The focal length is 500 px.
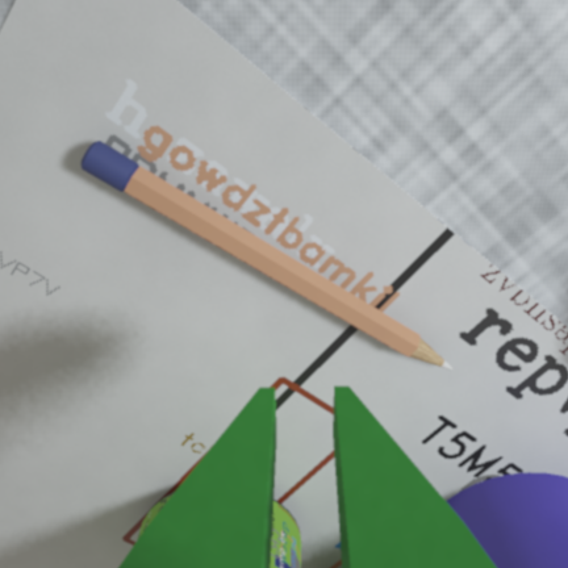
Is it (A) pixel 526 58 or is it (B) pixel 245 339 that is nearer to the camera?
(A) pixel 526 58

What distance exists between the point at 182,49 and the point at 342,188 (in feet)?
0.208

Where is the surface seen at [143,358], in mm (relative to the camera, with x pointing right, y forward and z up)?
(-53, 196, -28)

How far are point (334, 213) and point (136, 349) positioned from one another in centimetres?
9.2

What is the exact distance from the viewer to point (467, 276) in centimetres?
17.4

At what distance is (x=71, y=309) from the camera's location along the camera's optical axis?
186 millimetres

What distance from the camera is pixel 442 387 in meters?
0.198

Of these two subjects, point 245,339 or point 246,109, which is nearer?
point 246,109

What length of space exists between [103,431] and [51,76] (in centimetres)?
13.9

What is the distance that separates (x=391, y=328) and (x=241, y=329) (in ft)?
0.181

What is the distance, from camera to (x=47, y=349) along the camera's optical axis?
0.195 meters

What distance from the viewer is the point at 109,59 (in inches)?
5.70

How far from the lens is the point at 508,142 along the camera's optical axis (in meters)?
0.153

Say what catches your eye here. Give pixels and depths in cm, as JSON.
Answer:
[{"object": "pencil", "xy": [251, 250], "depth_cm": 16.1}]

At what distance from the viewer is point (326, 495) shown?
0.229 metres

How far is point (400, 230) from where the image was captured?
0.167 metres

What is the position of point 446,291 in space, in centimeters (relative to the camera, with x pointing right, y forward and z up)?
(5.9, 17.7, -0.3)
